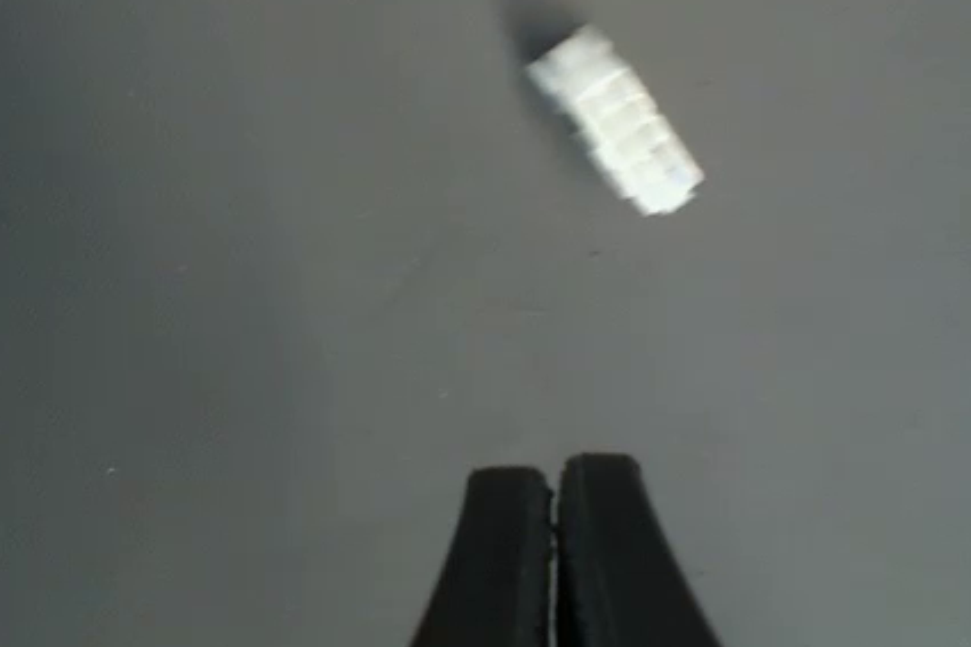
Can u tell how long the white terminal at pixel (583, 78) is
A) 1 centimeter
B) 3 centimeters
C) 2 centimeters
B)
